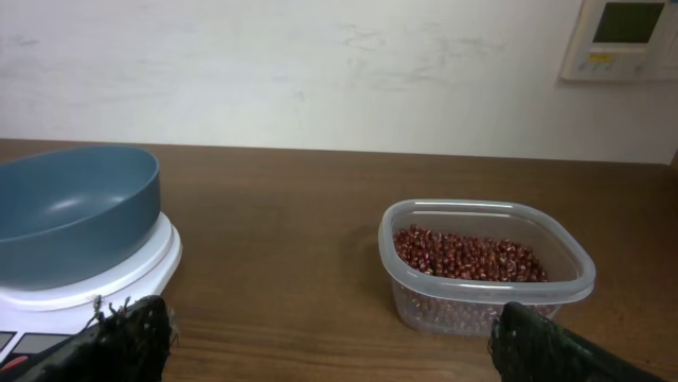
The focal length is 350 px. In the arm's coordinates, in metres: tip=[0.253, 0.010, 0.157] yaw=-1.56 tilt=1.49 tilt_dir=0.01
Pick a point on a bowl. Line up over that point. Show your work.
Bowl: pixel (78, 192)
Spot straight below the gripper: below the picture
Offset right in the picture ≈ -0.274 m
Offset up in the picture ≈ 0.247 m
Picture right, in the arm's axes = (cos(yaw), sin(yaw)) = (cos(-1.56), sin(-1.56)) = (0.011, -1.000)
Picture up, in the arm's axes = (-sin(yaw), cos(yaw)) = (1.000, 0.011)
Move = offset right × picture right + offset up × picture up = -0.274 × (0.011, -1.000) + 0.247 × (1.000, 0.011) = (0.244, 0.277) m
New position = tip + move = (0.253, 0.010) + (0.244, 0.277) = (0.497, 0.287) m
Length of the move = √(0.244² + 0.277²) = 0.369 m
Lined up before the move (within 0.02 m)? 0.369 ≥ 0.02, so no
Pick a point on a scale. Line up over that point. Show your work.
Scale: pixel (46, 314)
Spot straight below the gripper: below the picture
Offset right in the picture ≈ -0.230 m
Offset up in the picture ≈ 0.120 m
Picture right, in the arm's axes = (cos(yaw), sin(yaw)) = (cos(-1.56), sin(-1.56)) = (0.011, -1.000)
Picture up, in the arm's axes = (-sin(yaw), cos(yaw)) = (1.000, 0.011)
Move = offset right × picture right + offset up × picture up = -0.230 × (0.011, -1.000) + 0.120 × (1.000, 0.011) = (0.117, 0.231) m
New position = tip + move = (0.253, 0.010) + (0.117, 0.231) = (0.370, 0.241) m
Length of the move = √(0.117² + 0.231²) = 0.259 m
Lined up before the move (within 0.02 m)? 0.259 ≥ 0.02, so no
